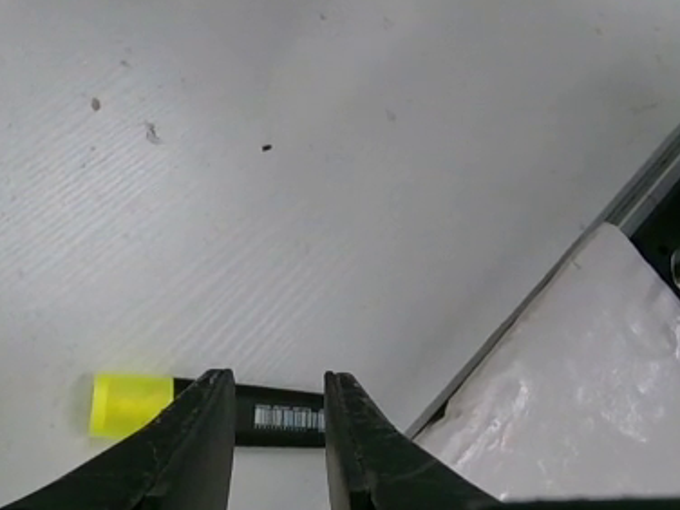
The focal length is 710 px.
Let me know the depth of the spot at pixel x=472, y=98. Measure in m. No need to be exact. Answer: 0.39 metres
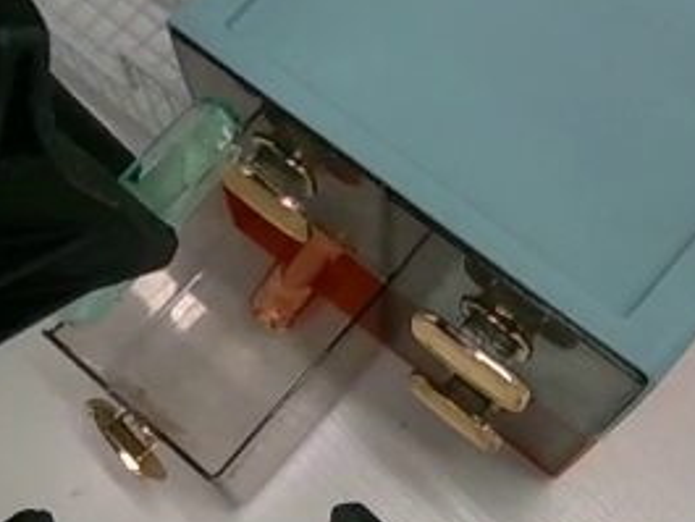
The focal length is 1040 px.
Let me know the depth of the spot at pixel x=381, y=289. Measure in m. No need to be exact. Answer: 0.35 metres
